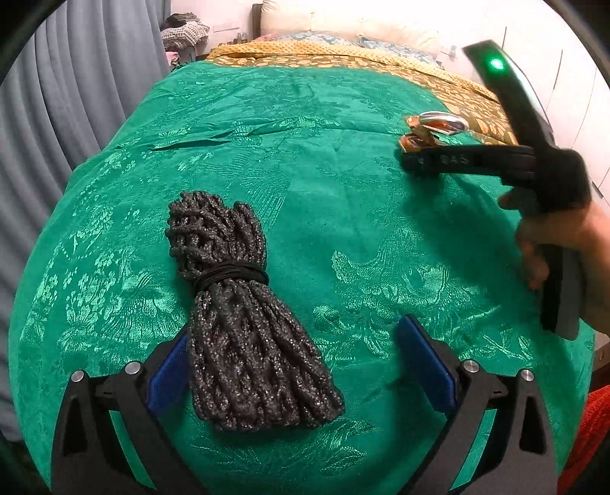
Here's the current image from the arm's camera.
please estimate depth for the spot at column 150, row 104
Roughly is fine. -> roughly 31 centimetres
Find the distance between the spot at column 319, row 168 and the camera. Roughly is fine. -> roughly 19 centimetres
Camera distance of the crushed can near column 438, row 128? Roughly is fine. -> roughly 15 centimetres
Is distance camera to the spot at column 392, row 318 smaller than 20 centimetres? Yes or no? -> yes
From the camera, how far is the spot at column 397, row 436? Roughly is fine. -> roughly 8 centimetres
